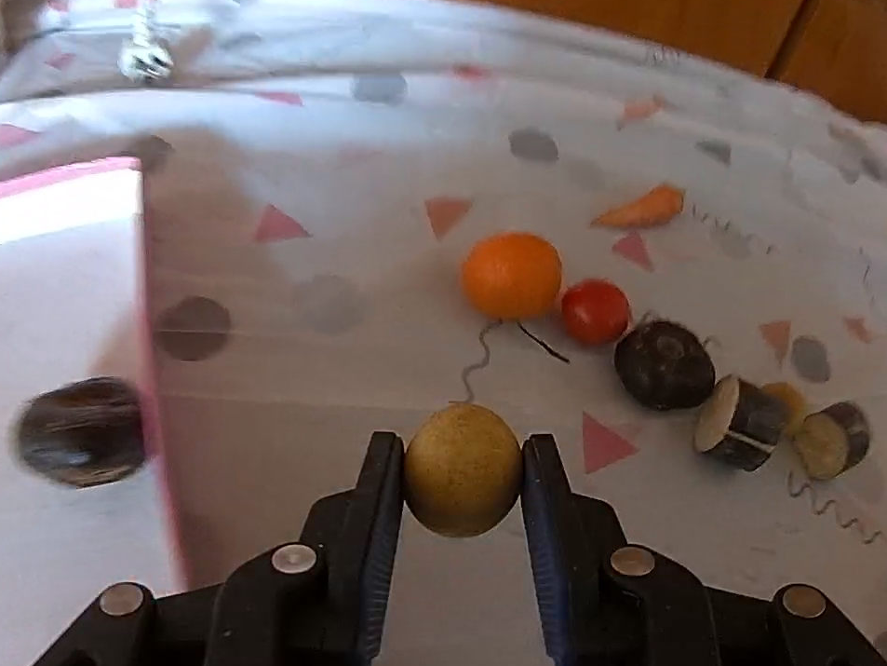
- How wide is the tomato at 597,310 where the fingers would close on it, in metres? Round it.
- approximately 0.03 m
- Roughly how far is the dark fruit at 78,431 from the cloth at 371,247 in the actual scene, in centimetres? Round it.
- approximately 15 cm
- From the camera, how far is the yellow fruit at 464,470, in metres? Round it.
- approximately 0.10 m
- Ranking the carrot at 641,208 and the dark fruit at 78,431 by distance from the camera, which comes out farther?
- the carrot
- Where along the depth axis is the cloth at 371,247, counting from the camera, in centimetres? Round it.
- approximately 25 cm
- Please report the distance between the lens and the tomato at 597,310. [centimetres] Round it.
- approximately 24 cm
